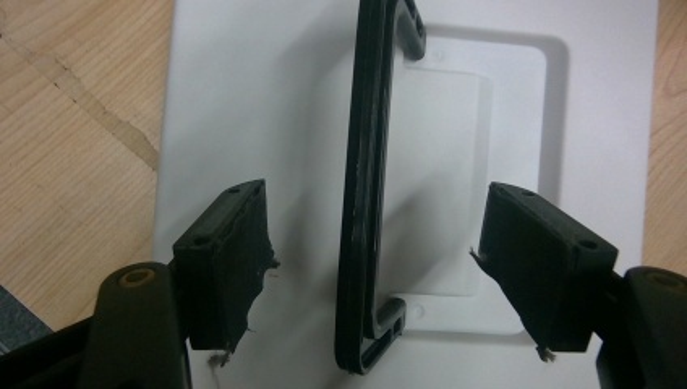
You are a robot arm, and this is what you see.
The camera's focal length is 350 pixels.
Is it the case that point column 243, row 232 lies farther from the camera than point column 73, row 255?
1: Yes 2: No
2: No
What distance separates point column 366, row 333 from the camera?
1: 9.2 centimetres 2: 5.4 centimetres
1: 9.2 centimetres
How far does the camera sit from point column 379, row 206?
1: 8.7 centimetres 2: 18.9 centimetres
1: 8.7 centimetres
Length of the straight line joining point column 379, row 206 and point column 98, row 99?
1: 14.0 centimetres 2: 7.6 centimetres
1: 14.0 centimetres
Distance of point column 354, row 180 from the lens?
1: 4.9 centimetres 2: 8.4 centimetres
2: 8.4 centimetres
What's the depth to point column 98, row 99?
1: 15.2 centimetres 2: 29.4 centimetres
1: 15.2 centimetres
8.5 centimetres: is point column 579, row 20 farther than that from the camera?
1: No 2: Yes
2: Yes
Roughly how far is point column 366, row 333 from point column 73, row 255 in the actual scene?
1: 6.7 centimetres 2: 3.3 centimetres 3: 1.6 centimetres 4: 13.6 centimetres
4: 13.6 centimetres
